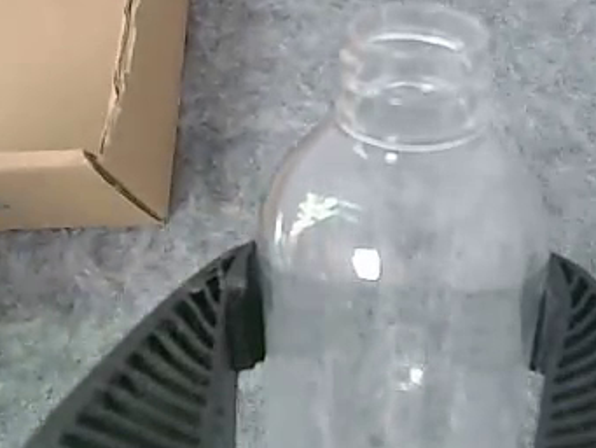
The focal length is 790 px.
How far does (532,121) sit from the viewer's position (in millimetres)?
248

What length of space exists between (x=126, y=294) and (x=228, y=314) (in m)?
0.143

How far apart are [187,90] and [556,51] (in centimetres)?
12.8

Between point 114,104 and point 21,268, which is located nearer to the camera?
point 114,104

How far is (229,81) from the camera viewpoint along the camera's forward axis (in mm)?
275

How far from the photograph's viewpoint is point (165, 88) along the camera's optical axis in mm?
256

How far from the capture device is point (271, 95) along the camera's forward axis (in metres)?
0.269

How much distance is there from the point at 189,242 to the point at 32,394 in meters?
0.062

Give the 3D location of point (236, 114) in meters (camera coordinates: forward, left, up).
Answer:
(0.270, 0.021, 0.037)

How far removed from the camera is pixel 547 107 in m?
0.249

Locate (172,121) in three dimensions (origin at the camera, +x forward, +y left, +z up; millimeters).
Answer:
(263, 41, 34)

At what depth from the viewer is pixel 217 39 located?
28.2 centimetres

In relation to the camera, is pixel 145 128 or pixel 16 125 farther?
pixel 16 125

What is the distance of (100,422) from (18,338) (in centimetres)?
17.3

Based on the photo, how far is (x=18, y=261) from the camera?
0.266 m

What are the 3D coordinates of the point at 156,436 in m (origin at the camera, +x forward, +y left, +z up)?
(0.094, 0.015, -0.024)

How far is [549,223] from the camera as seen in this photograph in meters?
0.236

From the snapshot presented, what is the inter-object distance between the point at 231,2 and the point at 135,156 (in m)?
0.086

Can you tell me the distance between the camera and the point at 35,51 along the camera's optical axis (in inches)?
11.67

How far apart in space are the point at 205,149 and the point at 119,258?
4.4cm

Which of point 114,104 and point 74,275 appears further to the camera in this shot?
point 74,275
